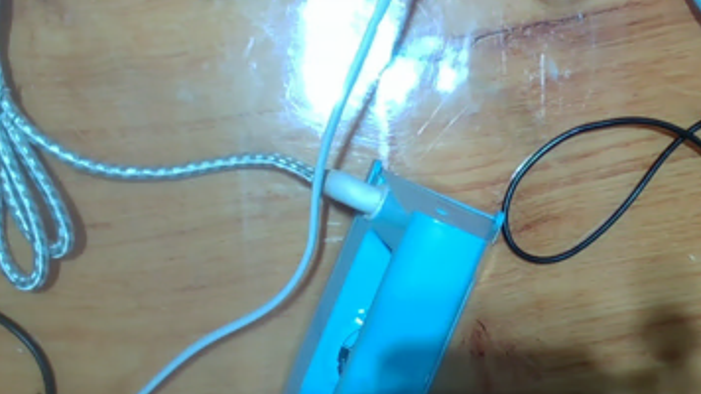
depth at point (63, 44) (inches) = 16.9
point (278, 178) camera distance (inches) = 16.8
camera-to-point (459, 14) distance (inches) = 16.6
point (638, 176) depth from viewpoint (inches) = 16.6
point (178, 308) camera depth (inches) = 16.9
